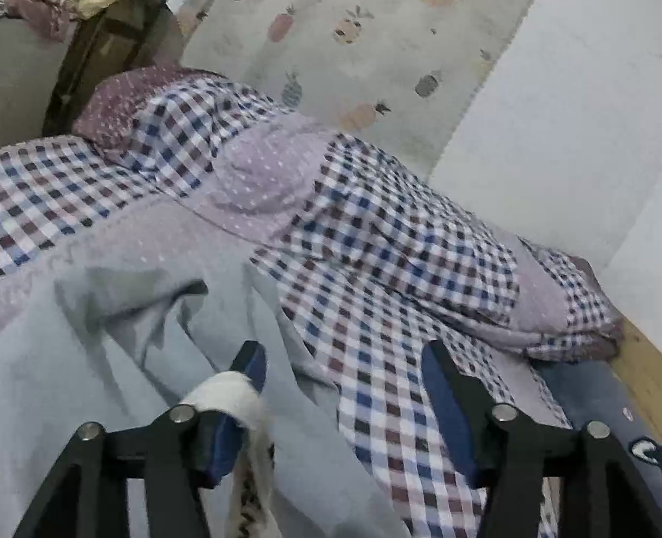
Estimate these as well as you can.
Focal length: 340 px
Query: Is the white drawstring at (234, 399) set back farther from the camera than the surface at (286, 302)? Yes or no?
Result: no
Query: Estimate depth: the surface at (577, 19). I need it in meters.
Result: 0.847 m
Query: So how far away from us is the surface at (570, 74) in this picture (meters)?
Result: 0.963 m
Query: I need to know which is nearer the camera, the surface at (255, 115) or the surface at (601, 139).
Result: the surface at (255, 115)
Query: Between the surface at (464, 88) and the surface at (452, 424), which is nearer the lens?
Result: the surface at (452, 424)
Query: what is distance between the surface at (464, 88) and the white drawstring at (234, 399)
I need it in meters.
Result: 1.316 m
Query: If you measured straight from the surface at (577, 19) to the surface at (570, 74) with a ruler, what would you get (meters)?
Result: 0.297 m
